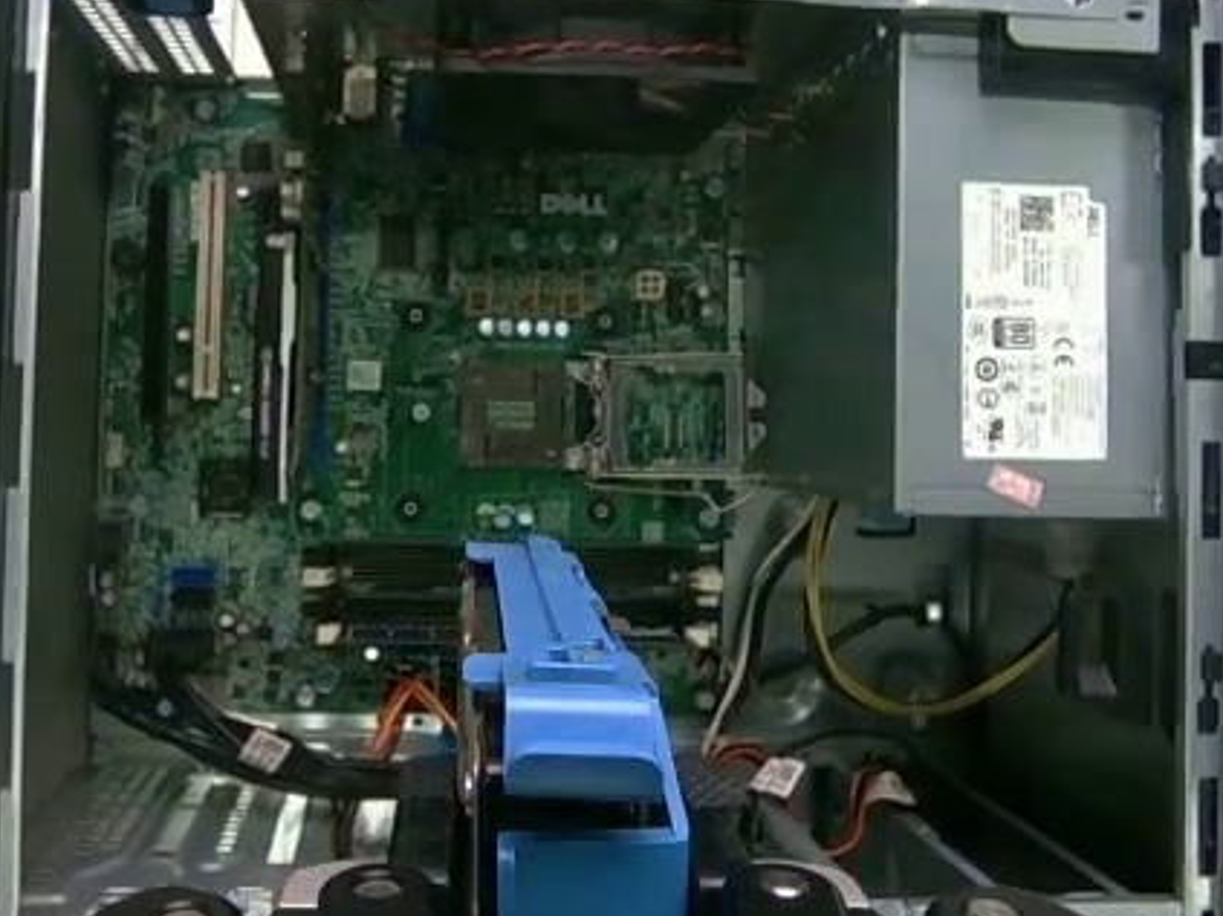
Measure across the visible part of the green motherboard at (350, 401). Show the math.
Actual span ≈ 24.5 cm
Edges: (105, 395), (741, 413)
Span in pixels = √((741 - 105)² + (413 - 395)²) = 636 px
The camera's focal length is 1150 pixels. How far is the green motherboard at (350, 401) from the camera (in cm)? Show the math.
Depth = focal length · actual span / span in pixels = 1150 · 24.5 / 636 = 44.3 cm
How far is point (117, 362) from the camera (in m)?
0.442
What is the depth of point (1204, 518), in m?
0.314
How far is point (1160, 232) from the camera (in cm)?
32.5
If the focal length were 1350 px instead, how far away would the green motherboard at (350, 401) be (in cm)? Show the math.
Depth = focal length · actual span / span in pixels = 1350 · 24.5 / 636 = 52.0 cm
